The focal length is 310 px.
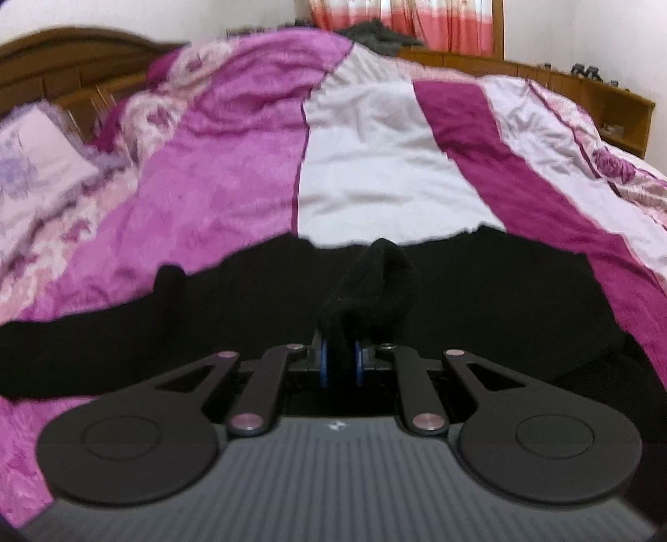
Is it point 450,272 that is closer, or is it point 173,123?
point 450,272

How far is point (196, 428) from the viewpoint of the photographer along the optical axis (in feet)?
0.175

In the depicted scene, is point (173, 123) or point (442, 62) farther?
point (442, 62)

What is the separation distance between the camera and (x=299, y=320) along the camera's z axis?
261mm

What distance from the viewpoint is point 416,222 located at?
40.4cm

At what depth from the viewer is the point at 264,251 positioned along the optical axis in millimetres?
341

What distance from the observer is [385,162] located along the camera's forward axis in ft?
1.848

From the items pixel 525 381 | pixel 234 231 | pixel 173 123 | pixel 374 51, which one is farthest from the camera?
pixel 374 51

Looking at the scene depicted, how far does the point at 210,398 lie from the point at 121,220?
0.547 metres

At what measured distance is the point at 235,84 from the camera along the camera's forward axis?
83.4 centimetres

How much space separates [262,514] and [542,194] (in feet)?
1.797

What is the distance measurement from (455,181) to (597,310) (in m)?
0.325

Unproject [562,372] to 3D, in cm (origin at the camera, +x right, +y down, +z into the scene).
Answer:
(17.8, 9.2, 18.6)

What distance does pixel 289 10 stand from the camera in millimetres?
1983

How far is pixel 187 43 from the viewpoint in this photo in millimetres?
1444

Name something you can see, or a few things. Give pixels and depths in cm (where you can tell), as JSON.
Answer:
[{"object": "wooden shelf", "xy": [583, 96]}, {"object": "wooden headboard", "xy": [63, 63]}, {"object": "black garment", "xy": [480, 283], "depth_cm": 28.5}]

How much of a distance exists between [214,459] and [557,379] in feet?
0.800

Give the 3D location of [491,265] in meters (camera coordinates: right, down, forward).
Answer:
(0.164, 0.009, 0.304)
